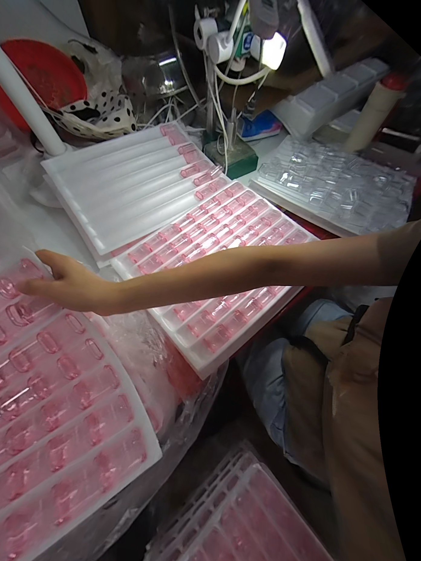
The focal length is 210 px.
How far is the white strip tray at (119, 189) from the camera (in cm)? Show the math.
Endpoints: (69, 214), (201, 150)
Real span ~ 39.7 cm
Apparent span = sqrt((201 - 69)**2 + (214 - 150)**2) = 147 px
Distance = focal length * real span / apparent span = 210 * 39.7 / 147 = 56.7 cm
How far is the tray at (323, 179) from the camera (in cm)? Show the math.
Endpoints: (261, 163), (408, 218)
Real span ~ 43.5 cm
Apparent span = sqrt((408 - 261)**2 + (218 - 163)**2) = 157 px
Distance = focal length * real span / apparent span = 210 * 43.5 / 157 = 58.2 cm
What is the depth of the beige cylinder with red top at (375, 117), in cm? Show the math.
Endpoints: (400, 75), (347, 151)
Real span ~ 25.4 cm
Apparent span = sqrt((400 - 347)**2 + (151 - 75)**2) = 93 px
Distance = focal length * real span / apparent span = 210 * 25.4 / 93 = 57.4 cm
